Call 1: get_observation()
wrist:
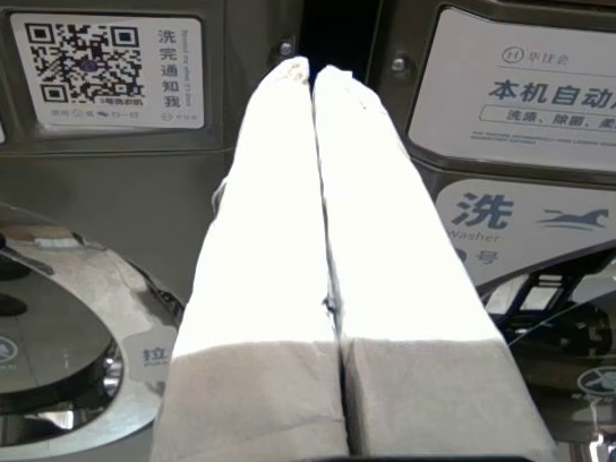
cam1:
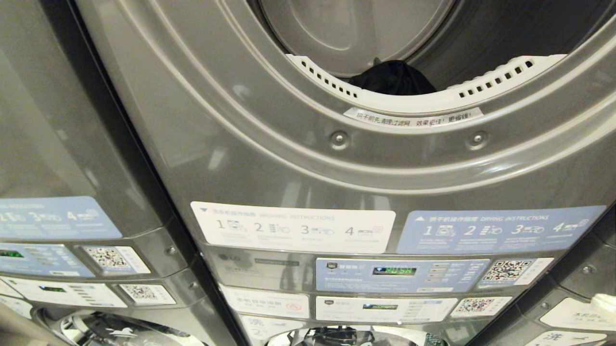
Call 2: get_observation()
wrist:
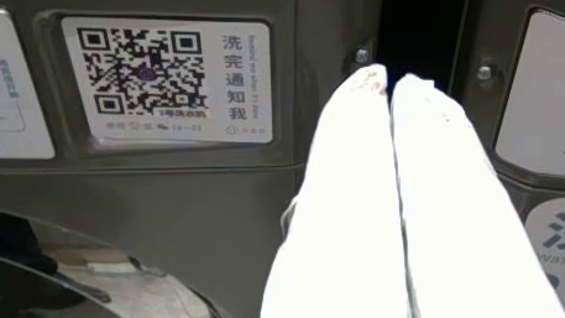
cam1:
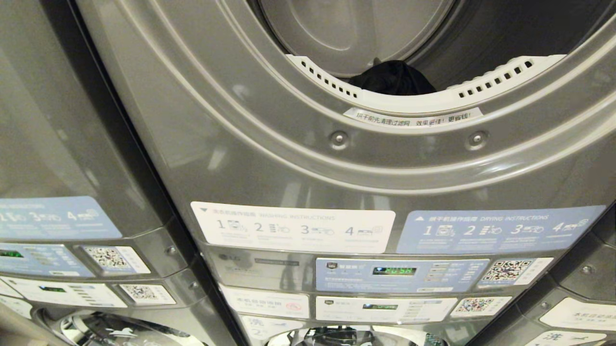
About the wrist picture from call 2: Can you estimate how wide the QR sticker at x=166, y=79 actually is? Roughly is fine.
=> That'd be about 100 millimeters.
